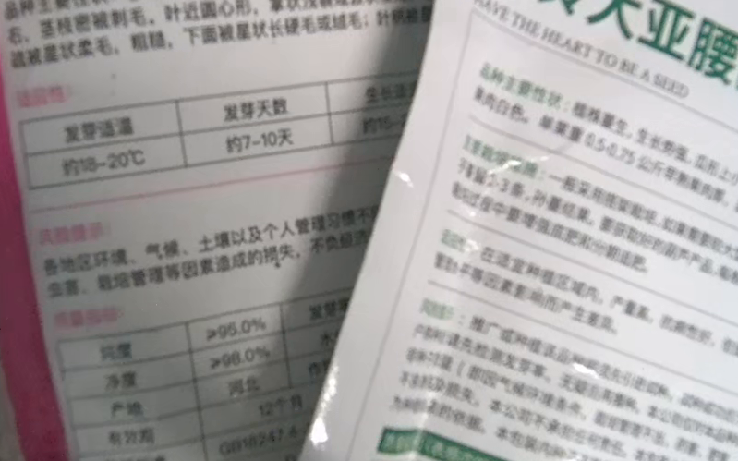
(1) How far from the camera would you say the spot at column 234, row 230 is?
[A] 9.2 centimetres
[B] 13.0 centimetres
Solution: A
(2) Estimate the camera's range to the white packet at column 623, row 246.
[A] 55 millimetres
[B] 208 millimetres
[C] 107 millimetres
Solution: C
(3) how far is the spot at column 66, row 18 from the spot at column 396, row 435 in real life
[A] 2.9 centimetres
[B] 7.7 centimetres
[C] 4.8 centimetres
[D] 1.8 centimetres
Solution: B
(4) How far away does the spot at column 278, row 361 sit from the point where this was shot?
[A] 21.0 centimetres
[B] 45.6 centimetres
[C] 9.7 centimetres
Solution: C
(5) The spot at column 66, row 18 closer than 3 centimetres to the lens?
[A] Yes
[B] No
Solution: B
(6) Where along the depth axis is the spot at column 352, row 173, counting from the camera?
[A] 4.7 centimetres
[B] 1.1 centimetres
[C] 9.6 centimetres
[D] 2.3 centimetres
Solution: C
